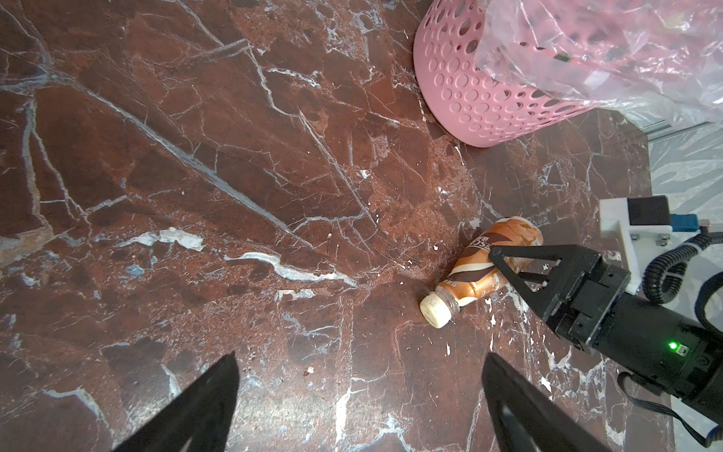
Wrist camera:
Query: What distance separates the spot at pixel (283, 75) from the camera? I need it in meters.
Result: 0.264 m
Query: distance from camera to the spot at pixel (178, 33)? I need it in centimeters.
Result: 22.8 cm
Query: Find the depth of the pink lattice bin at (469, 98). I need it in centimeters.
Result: 28.3 cm
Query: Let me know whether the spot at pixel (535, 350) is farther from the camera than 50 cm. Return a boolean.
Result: False
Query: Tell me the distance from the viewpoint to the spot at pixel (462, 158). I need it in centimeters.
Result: 35.6 cm
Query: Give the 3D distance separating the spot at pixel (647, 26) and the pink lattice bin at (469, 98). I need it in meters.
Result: 0.140 m
